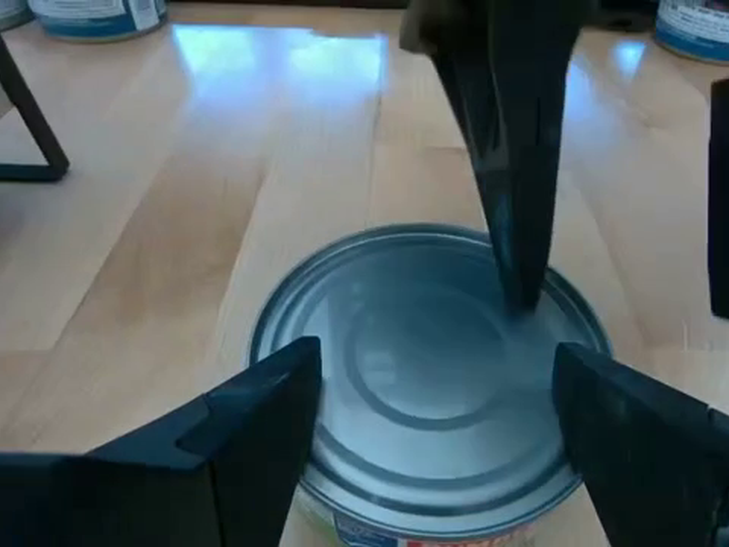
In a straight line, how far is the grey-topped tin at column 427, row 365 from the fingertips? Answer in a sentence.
The distance separating the grey-topped tin at column 427, row 365 from the fingertips is 0.006 metres.
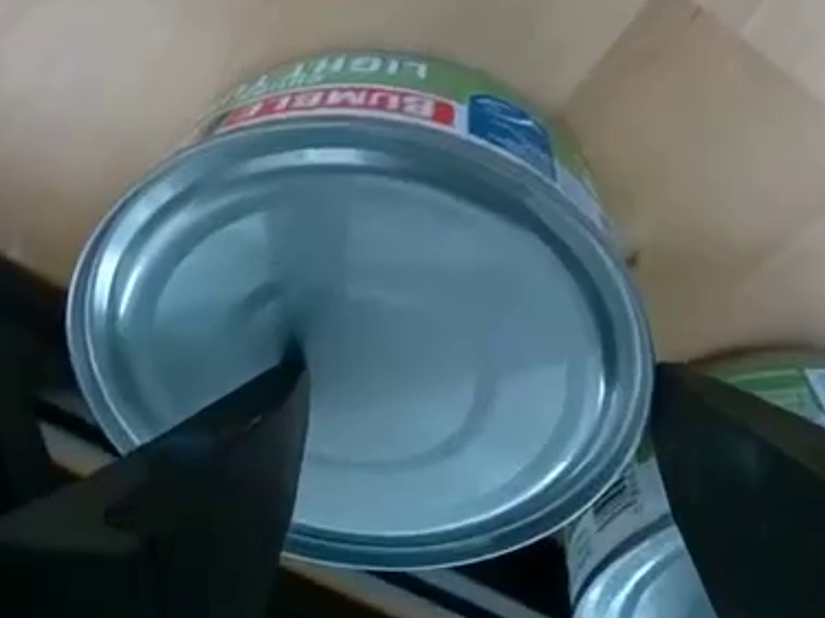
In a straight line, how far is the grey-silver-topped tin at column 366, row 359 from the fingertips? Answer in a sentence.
The distance separating the grey-silver-topped tin at column 366, row 359 from the fingertips is 0.016 metres.
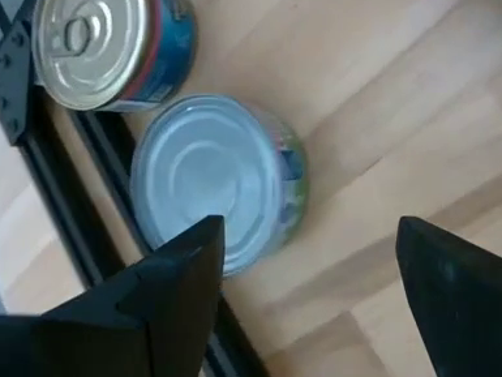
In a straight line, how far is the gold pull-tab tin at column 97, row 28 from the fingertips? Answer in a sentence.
The distance separating the gold pull-tab tin at column 97, row 28 from the fingertips is 0.165 metres.
